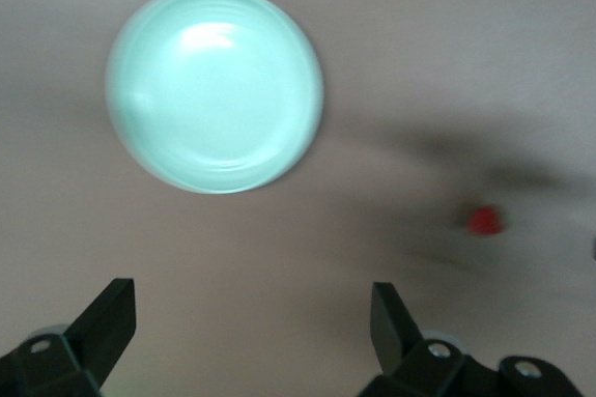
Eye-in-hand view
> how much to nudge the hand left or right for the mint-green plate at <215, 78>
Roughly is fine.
0.05 meters left
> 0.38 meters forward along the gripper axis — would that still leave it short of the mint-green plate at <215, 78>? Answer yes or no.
No
